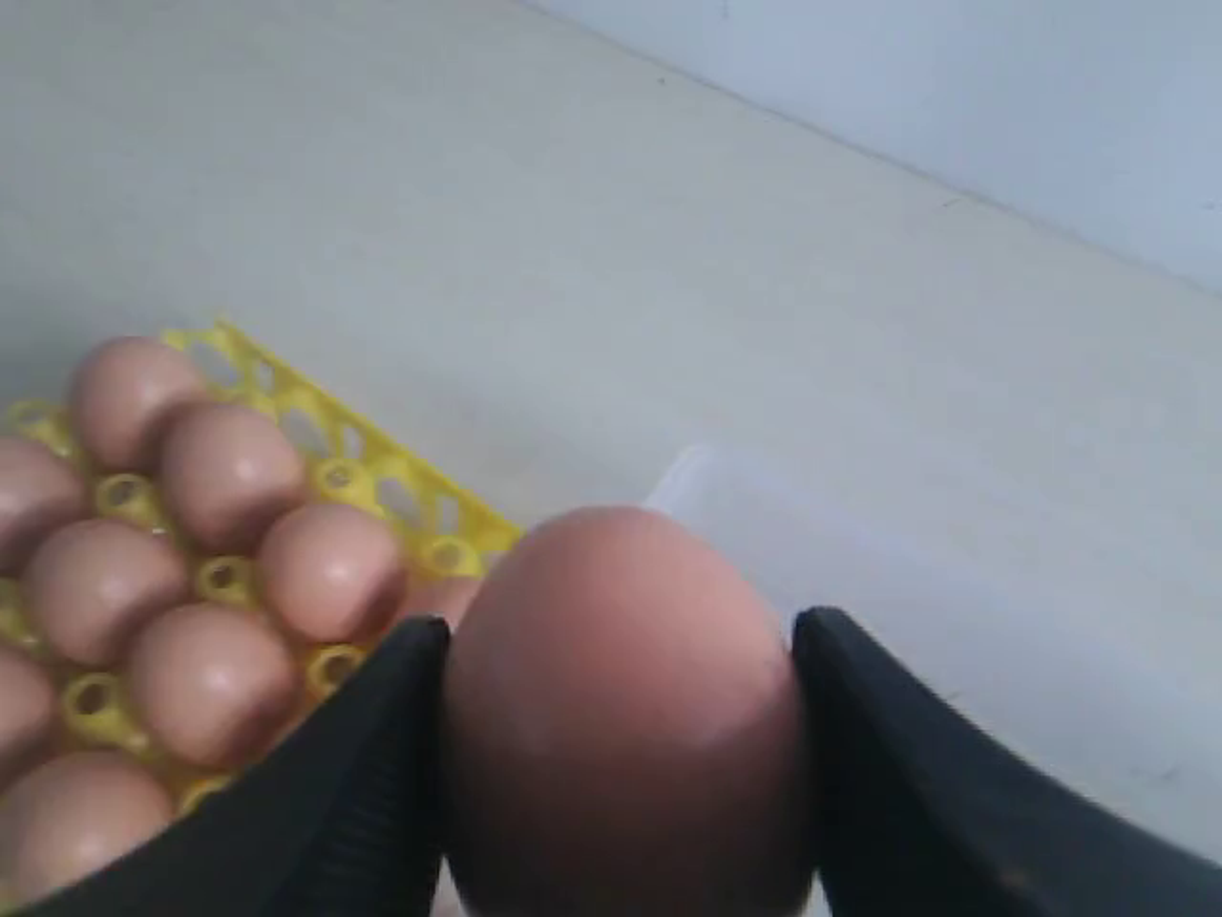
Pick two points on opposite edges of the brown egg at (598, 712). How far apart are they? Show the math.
Physical size ≈ 3.8 cm
Endpoints: (445, 712), (802, 712)
Size in pixels = 802 - 445 = 357 px
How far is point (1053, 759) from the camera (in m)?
0.315
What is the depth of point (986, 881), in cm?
6.3
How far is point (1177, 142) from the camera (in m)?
0.413
